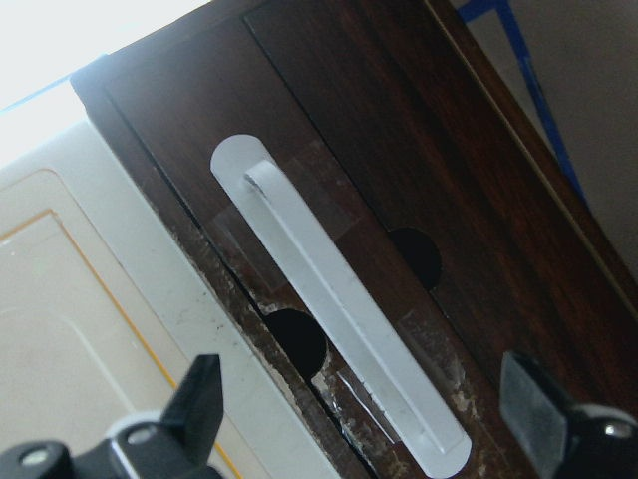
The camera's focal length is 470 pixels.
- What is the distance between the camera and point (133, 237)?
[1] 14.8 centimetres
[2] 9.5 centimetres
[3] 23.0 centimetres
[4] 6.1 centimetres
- [3] 23.0 centimetres
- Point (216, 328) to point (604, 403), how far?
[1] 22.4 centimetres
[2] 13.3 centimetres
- [1] 22.4 centimetres
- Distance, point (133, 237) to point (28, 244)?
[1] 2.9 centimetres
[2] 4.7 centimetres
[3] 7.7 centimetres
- [2] 4.7 centimetres
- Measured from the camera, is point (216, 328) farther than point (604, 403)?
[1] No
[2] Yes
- [1] No
